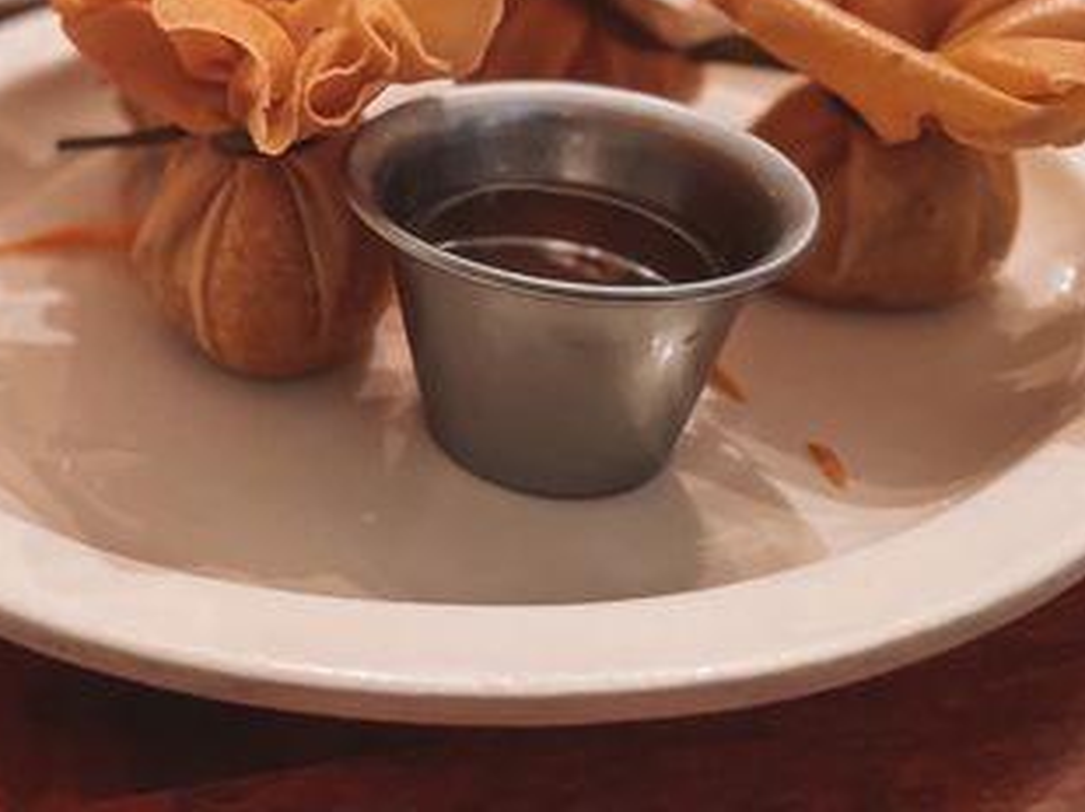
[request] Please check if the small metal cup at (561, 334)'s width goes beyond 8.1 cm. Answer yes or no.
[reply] no
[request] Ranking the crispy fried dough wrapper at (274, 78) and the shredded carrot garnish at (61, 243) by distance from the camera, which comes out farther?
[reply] shredded carrot garnish
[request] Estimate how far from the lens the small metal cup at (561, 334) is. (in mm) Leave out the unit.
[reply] 317
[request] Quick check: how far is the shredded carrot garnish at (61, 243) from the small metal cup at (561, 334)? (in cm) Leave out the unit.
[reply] 11
